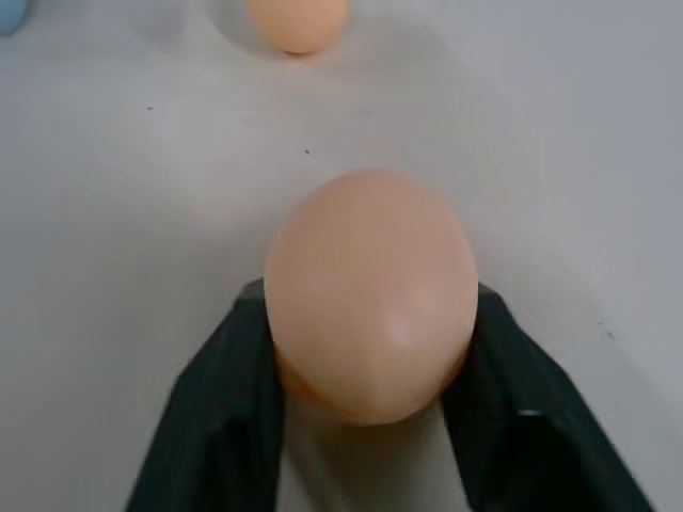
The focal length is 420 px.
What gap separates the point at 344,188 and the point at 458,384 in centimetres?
3.9

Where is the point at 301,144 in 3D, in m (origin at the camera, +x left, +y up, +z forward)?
(0.011, 0.035, 0.132)

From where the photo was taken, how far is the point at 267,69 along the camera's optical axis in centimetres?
15.6

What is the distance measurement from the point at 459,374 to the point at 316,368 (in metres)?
0.025

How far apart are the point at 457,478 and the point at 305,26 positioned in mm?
142

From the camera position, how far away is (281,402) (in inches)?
3.00

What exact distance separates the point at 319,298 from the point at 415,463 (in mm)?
41

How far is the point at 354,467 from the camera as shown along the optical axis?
0.267ft

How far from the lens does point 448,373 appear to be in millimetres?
68

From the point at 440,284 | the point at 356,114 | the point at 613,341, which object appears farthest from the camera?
the point at 356,114

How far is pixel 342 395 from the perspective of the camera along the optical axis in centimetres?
6.5

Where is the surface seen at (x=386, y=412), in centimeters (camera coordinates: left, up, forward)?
(-0.8, -2.5, 6.6)

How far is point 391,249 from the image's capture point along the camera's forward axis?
0.067 meters

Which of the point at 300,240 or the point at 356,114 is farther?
the point at 356,114

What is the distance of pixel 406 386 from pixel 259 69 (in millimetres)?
133

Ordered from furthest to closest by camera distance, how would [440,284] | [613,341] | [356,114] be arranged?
[356,114], [613,341], [440,284]

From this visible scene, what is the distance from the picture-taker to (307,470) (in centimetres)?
8.1

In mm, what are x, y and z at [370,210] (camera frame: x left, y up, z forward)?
(-6, 7, 71)

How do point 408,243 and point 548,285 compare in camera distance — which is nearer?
point 408,243

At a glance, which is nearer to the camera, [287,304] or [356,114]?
[287,304]

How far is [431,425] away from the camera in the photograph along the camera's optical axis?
0.085 m

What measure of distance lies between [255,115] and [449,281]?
9.9cm

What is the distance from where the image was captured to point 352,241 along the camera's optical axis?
68 millimetres
